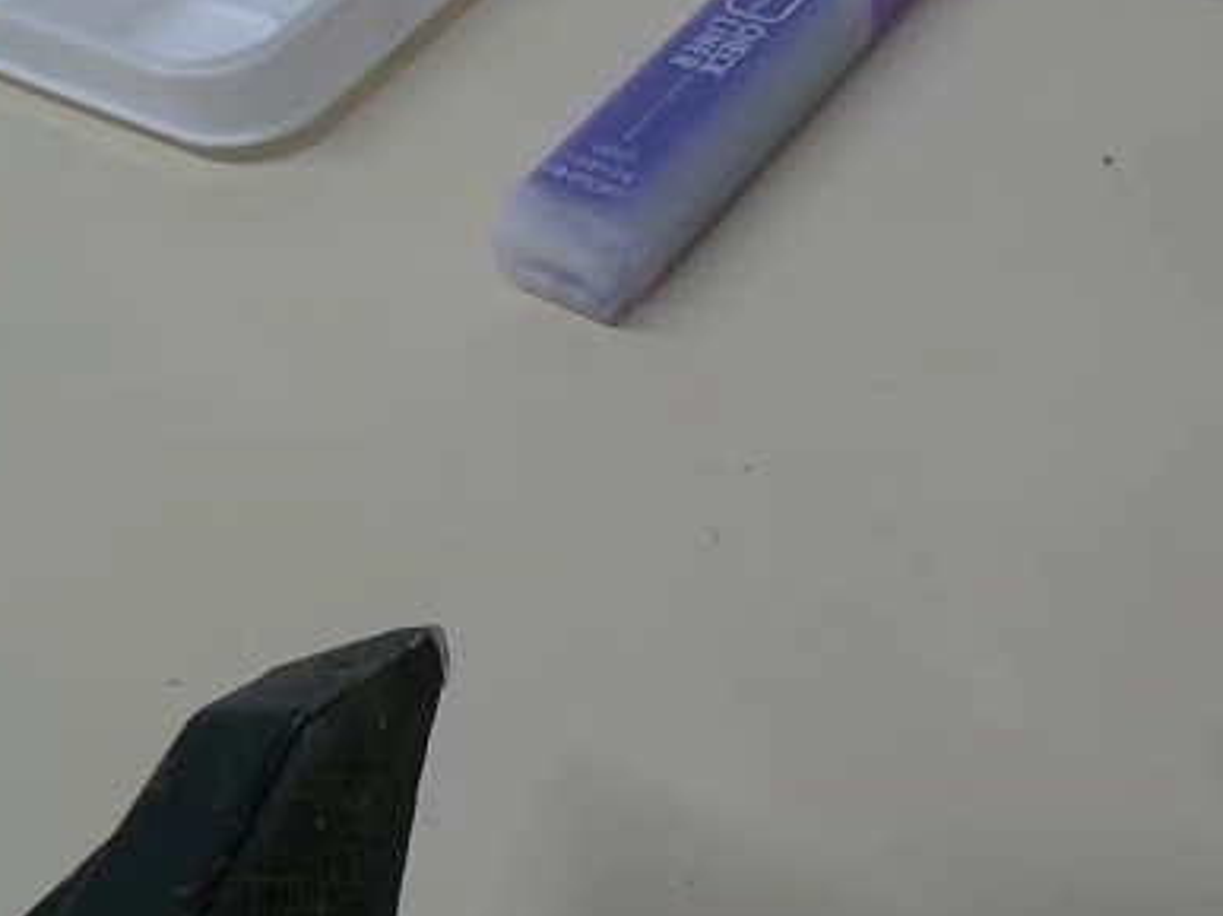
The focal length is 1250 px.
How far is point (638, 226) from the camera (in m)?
0.190
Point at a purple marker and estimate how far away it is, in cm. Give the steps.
Pixel: (723, 74)
Edge pixels: (680, 32), (787, 139)
Size in the image = √((787 − 680)² + (139 − 32)²) = 151 px
Real size ≈ 2.6 cm
Depth = focal length × real size / size in the image = 1250 × 2.6 / 151 = 21.5 cm
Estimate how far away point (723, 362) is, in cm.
19.0
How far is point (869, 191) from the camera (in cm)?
21.0
